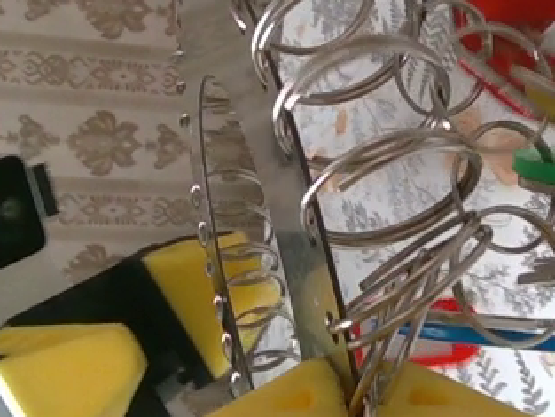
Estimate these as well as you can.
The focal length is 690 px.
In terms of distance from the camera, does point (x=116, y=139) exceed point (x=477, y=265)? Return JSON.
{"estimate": true}
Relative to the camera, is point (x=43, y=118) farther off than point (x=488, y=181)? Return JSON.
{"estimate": true}
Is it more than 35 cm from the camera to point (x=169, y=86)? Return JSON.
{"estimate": true}
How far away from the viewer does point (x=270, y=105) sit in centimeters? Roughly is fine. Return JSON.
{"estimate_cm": 10}
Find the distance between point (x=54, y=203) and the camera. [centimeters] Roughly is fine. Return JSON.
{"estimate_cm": 30}
